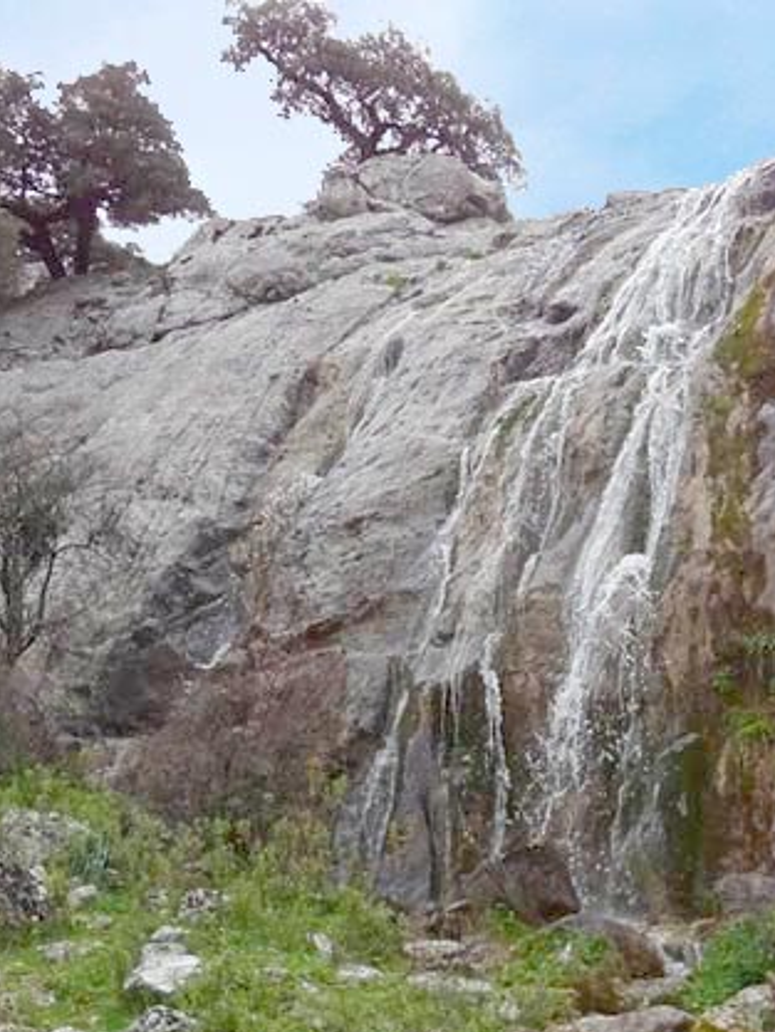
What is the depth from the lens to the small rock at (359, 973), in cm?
1093.8
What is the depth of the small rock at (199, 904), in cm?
1218.0
